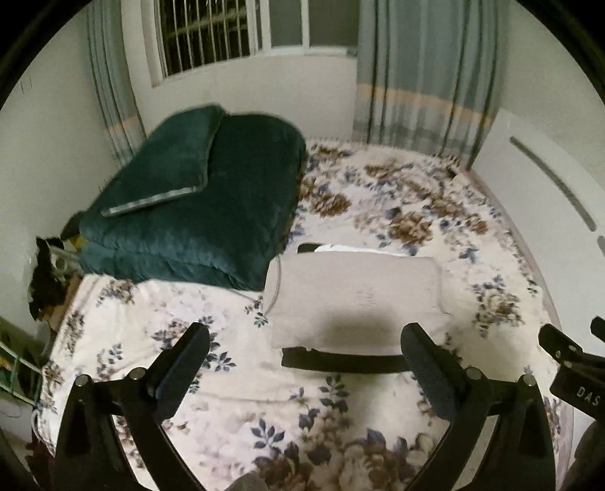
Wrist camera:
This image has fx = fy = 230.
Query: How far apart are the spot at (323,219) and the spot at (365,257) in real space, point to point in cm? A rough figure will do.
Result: The segment joining the spot at (323,219) and the spot at (365,257) has a length of 37 cm.
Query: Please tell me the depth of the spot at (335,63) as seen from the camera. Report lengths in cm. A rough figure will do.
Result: From the lens, the spot at (335,63) is about 101 cm away.
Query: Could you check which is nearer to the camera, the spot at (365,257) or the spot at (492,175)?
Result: Comparing the spot at (365,257) and the spot at (492,175), the smaller distance from the camera belongs to the spot at (365,257).
